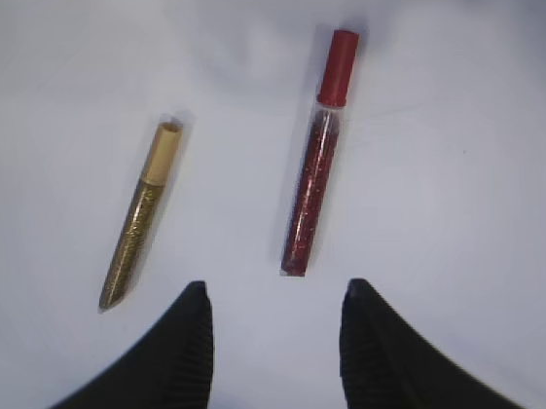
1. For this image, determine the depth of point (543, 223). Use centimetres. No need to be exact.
23 centimetres.
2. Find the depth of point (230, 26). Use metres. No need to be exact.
0.23 metres.
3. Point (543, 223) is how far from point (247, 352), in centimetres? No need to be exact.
19 centimetres.
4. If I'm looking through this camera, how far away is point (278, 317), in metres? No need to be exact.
0.29 metres.
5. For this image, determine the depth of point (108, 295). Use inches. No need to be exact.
12 inches.
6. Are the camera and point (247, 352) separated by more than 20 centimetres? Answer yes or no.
Yes.
